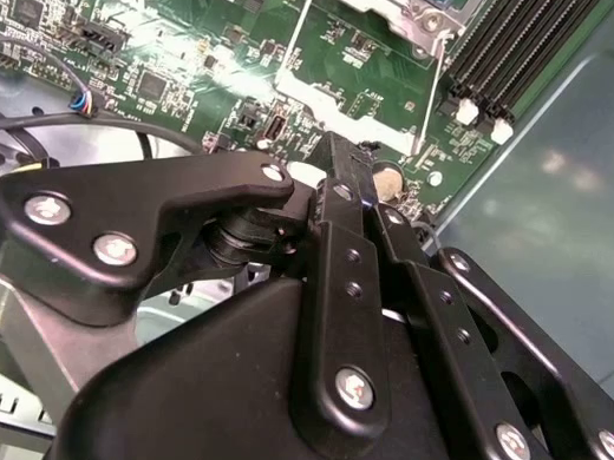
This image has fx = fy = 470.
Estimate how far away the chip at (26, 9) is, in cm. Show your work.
True span ≈ 1.2 cm
Opposite edges: (14, 6), (42, 15)
Apparent span = √((42 − 14)² + (15 − 6)²) = 29 px
Depth = focal length × true span / apparent span = 470 × 1.2 / 29 = 19.4 cm
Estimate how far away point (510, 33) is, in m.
0.203
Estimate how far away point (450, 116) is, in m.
0.227
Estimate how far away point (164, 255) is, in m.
0.095
